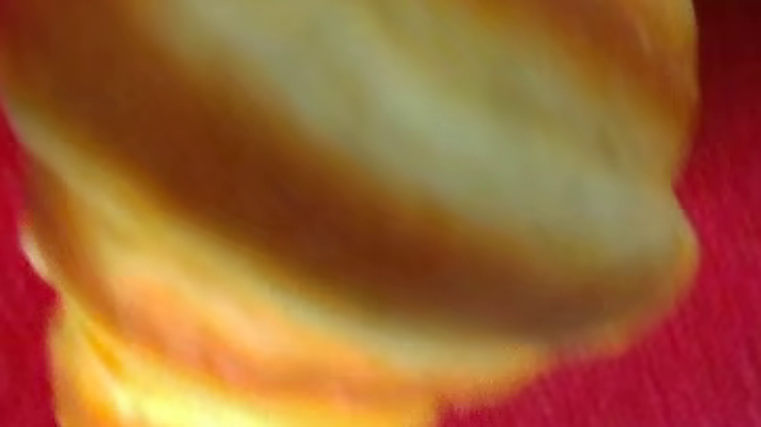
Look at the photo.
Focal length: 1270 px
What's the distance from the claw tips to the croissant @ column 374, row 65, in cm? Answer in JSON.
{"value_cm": 2.9}
